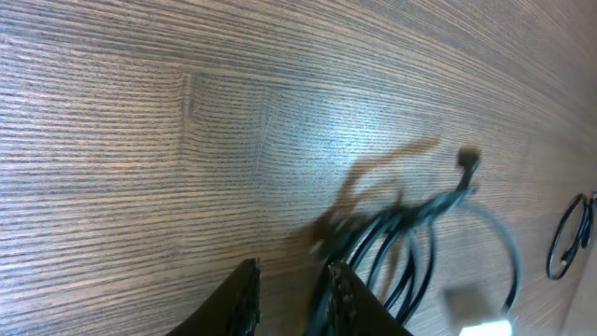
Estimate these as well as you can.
estimated depth of the point at (408,172) (cm): 22.2
the point at (506,145) distance from lens (cm): 30.7
line length the point at (506,145) to the point at (409,241) (cm): 16.1
nearer to lens (the point at (560,298) / the point at (409,241)): point at (409,241)
lens-to-point at (486,77) distance (cm): 25.3
more distant: the point at (260,220) or the point at (255,23): point at (260,220)
